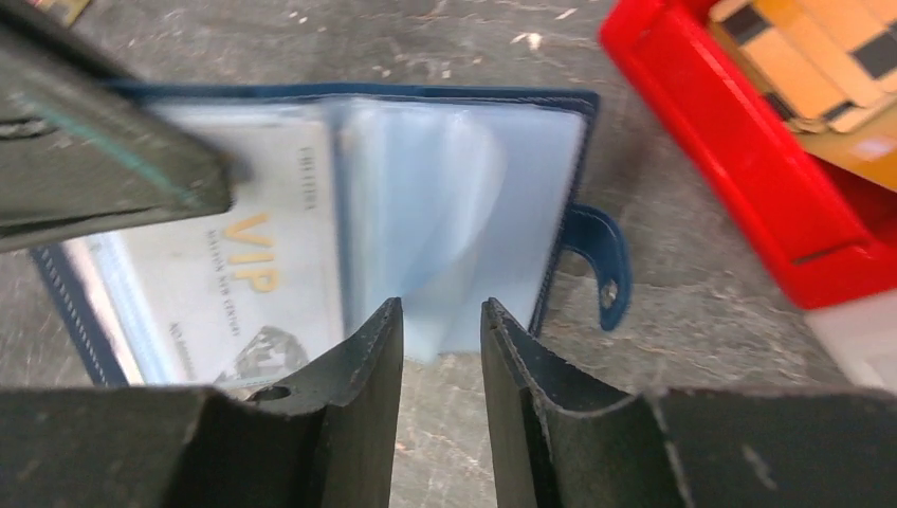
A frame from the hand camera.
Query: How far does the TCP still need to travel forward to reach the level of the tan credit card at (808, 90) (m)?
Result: 0.060 meters in the pointing direction.
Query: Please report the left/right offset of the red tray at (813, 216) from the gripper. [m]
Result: It comes to 0.110 meters right.
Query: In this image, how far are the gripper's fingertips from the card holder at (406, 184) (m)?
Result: About 0.046 meters from the card holder.
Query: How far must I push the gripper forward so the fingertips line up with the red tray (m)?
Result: 0.012 meters along the approach axis.
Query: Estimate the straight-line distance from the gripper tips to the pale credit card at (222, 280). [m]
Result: About 0.066 meters from the pale credit card at (222, 280).
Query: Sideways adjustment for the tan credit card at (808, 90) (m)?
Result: It's 0.126 meters right.
